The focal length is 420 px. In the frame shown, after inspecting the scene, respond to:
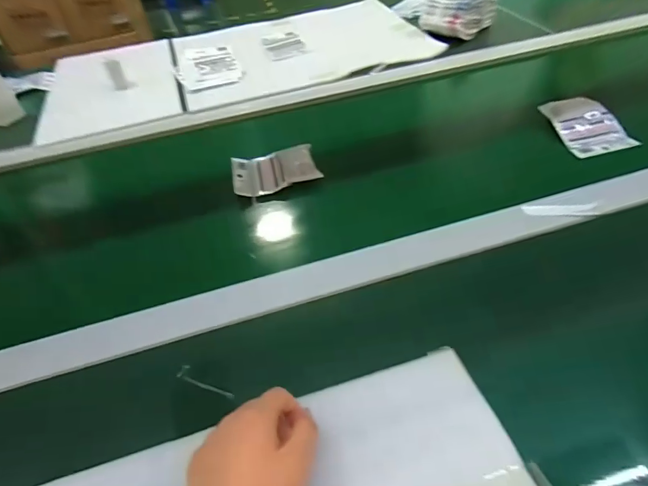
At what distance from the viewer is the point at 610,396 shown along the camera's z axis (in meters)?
0.56

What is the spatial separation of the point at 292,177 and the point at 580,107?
0.47 m

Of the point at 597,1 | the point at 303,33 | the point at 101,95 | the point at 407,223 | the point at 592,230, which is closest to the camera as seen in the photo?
the point at 592,230

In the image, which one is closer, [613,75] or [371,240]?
[371,240]

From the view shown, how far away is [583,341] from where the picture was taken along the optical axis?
0.59 m

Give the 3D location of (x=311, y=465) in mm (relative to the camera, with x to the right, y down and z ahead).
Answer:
(-10, 171, 322)

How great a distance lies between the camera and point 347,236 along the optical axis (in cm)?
74.2

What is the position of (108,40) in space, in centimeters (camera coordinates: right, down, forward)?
(-107.2, -100.7, 208.7)

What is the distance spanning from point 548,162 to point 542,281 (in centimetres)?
18.4

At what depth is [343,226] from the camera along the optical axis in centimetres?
74.1

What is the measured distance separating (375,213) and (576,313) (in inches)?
13.47

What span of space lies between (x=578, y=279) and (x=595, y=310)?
4.7cm

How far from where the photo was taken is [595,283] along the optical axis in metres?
0.59

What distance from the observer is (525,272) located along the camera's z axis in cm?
64.7

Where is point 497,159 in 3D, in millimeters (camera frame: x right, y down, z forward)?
(284, -137, 687)

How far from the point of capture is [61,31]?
2.06 m

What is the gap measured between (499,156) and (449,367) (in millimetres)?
426

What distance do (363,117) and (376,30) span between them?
36.0 centimetres

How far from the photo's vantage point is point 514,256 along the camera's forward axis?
65.7cm

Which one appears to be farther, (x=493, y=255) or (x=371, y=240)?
(x=371, y=240)

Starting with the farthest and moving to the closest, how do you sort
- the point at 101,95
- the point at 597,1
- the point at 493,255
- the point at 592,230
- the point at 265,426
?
the point at 597,1, the point at 101,95, the point at 493,255, the point at 592,230, the point at 265,426

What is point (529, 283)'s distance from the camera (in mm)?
644
